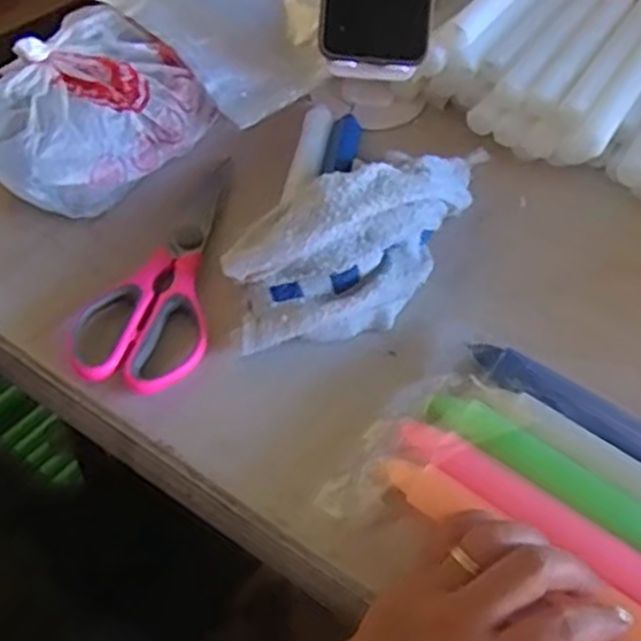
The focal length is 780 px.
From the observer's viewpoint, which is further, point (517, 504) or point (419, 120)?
point (419, 120)

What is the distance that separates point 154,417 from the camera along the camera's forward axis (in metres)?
0.44

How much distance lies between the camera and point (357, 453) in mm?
417

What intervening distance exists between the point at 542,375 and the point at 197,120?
30.6cm

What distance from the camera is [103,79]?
0.54m

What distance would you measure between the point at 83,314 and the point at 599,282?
335 mm

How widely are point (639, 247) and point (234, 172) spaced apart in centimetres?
29.7

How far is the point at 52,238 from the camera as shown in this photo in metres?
0.54

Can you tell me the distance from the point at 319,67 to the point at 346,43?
0.160 ft

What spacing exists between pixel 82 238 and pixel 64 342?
0.10 meters

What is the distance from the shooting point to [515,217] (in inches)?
21.89

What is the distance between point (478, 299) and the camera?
20.08 inches

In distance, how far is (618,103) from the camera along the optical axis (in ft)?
1.86

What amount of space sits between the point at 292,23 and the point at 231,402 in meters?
0.35

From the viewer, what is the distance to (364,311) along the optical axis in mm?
465

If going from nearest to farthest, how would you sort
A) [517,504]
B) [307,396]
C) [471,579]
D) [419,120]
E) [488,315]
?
[471,579] → [517,504] → [307,396] → [488,315] → [419,120]

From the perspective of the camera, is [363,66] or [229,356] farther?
[363,66]

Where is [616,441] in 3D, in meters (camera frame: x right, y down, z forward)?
(0.153, 0.062, 0.403)

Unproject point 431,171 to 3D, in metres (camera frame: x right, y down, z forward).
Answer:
(0.073, -0.098, 0.508)

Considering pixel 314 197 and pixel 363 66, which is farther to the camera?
pixel 363 66

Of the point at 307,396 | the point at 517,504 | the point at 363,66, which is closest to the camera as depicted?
the point at 517,504

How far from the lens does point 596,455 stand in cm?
40.1

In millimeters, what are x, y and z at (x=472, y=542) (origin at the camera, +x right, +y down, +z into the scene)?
(67, 97, 345)
